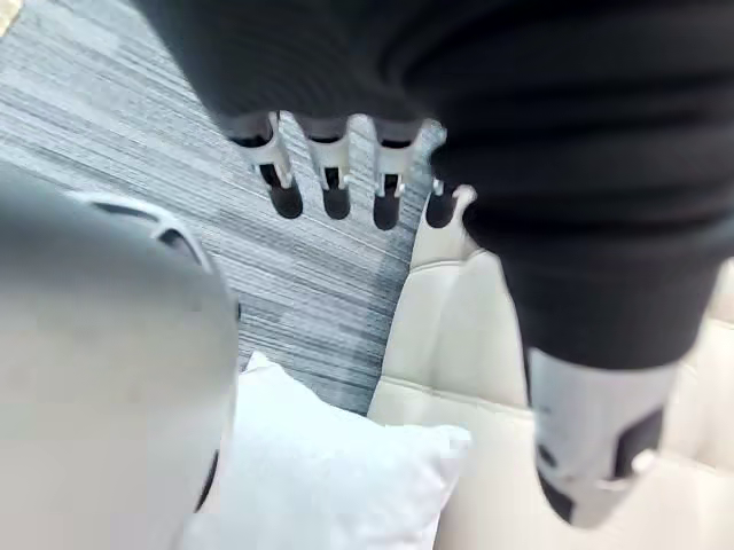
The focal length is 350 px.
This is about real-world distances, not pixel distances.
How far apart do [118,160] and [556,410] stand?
0.608 m

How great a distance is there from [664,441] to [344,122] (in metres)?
0.416

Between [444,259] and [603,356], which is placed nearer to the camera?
[603,356]

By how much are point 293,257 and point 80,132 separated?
0.327 meters

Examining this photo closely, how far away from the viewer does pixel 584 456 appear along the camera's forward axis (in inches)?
3.09

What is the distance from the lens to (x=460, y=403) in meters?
0.380

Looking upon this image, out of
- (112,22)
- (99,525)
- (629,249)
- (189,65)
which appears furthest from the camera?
(112,22)

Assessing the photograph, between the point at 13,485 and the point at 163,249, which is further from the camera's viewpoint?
the point at 163,249

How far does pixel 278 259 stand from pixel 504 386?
1.293 feet

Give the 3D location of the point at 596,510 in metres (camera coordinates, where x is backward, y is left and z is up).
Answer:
(-0.089, -0.056, -0.057)

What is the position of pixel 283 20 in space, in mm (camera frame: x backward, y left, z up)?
(-56, 15, 43)

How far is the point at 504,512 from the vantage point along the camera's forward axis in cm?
30.6

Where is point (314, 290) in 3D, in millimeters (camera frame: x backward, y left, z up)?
(-594, 106, -8)

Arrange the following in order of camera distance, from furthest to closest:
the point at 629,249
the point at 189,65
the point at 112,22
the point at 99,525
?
1. the point at 112,22
2. the point at 99,525
3. the point at 189,65
4. the point at 629,249

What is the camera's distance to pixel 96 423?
9.2cm

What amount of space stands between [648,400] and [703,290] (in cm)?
2.6

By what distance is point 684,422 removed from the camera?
1.155ft

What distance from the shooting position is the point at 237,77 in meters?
0.072

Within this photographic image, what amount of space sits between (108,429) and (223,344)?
0.191 feet

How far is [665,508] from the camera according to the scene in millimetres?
331

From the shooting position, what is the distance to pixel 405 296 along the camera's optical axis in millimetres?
605

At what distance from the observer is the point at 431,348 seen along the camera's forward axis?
0.472 meters

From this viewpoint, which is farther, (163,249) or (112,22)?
(112,22)
